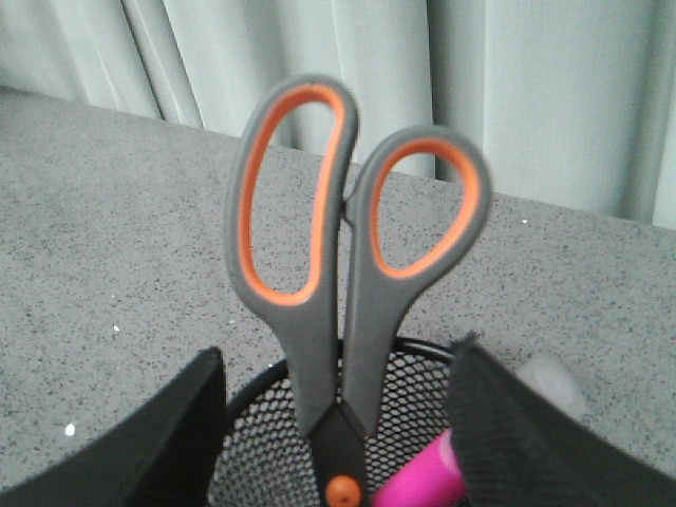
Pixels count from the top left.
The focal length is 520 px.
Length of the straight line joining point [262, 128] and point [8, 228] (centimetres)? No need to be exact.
38 centimetres
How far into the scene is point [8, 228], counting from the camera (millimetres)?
432 millimetres
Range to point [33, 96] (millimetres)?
721 millimetres
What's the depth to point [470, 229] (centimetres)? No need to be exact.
14 centimetres
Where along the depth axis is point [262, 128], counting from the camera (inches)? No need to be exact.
6 inches
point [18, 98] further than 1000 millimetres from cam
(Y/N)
N
